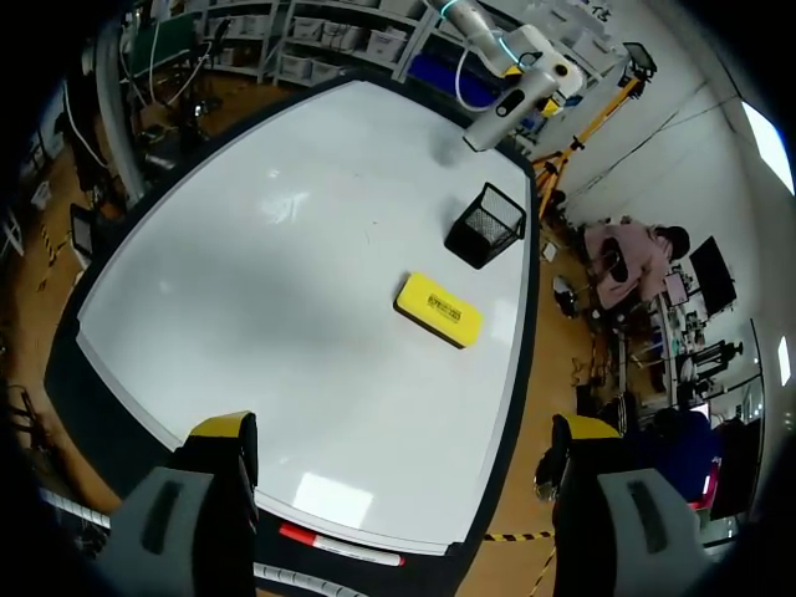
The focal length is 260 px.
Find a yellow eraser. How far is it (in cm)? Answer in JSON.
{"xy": [424, 301], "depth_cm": 30.7}
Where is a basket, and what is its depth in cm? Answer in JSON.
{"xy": [490, 224], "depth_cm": 32.0}
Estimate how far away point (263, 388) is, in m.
0.225
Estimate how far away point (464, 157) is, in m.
0.534
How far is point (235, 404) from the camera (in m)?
0.207
